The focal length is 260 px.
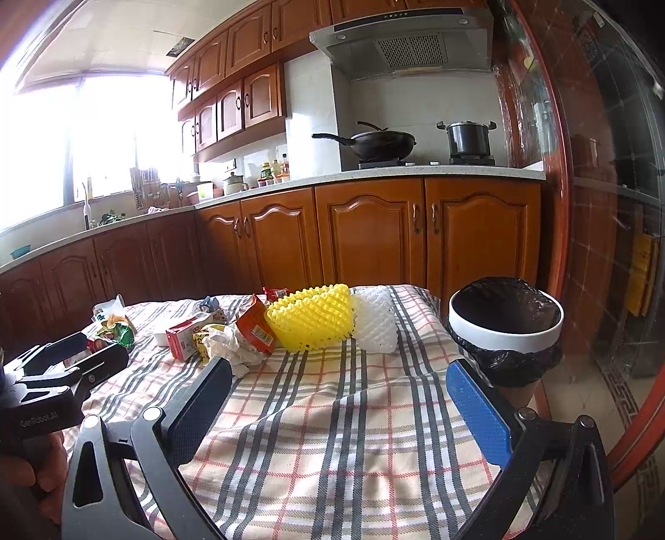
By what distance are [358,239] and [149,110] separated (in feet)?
6.86

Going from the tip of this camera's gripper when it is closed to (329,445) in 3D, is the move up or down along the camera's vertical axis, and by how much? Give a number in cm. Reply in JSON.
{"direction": "down", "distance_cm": 9.7}

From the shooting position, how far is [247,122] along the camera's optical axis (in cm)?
126.9

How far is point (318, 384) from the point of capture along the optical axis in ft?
0.86

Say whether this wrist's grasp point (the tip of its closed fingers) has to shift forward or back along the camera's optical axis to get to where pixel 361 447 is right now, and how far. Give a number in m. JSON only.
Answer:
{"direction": "forward", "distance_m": 0.049}

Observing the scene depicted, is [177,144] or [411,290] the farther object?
[177,144]

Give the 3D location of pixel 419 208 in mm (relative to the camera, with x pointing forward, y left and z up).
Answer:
(826, -287, 264)

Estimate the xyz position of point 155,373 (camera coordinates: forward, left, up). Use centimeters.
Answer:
(28.3, 25.9, -12.7)

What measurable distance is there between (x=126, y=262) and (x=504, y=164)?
6.678 feet

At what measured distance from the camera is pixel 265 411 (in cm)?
22.8

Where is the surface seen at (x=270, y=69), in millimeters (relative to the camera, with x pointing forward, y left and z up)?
(1080, 393, 1275)

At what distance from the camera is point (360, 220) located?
93.8cm

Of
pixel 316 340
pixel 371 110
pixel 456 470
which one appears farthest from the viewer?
pixel 371 110

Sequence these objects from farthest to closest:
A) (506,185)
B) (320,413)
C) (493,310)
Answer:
(506,185)
(493,310)
(320,413)

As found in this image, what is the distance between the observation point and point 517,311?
15.25 inches

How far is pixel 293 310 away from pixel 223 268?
1239mm

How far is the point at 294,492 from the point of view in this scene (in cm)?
13.8

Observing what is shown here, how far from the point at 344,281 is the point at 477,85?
1.31m

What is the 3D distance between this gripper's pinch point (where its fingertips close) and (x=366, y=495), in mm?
114

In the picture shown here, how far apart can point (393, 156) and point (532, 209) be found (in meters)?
0.62

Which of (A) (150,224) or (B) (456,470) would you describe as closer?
(B) (456,470)

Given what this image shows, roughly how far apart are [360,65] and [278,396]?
1.56 m

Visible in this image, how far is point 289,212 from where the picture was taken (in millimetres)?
1054

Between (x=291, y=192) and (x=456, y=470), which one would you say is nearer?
(x=456, y=470)

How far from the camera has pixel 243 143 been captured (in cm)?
156.7

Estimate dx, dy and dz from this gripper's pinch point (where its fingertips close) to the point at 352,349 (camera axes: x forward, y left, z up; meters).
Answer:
(0.190, -0.019, -0.045)

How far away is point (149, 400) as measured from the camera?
23.0 centimetres
